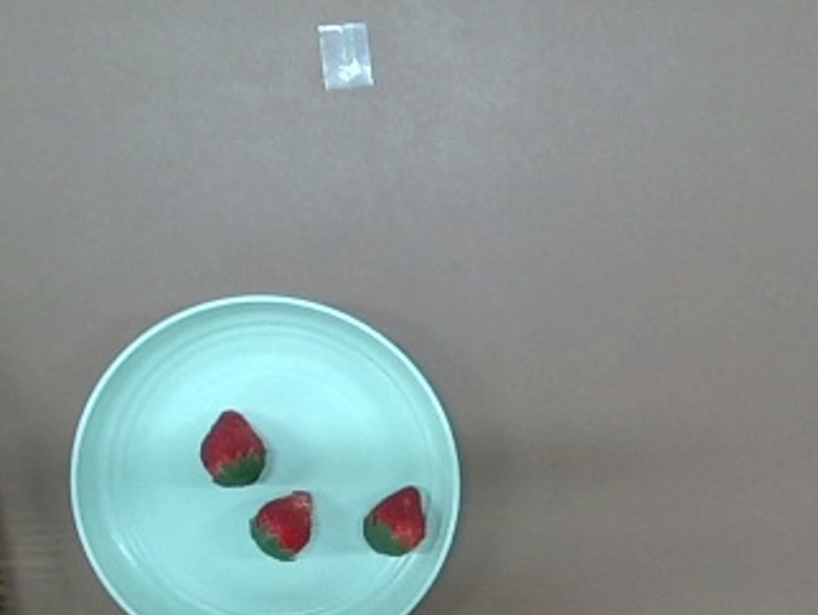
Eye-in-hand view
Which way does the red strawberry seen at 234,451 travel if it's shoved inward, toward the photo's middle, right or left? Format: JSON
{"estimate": "right"}
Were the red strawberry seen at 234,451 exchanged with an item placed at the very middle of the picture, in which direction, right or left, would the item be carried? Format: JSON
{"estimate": "left"}
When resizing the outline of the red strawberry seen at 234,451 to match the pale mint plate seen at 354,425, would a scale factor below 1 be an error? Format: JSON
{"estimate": "yes"}
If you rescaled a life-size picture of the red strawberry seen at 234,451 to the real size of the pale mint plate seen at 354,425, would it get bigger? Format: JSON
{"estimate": "yes"}
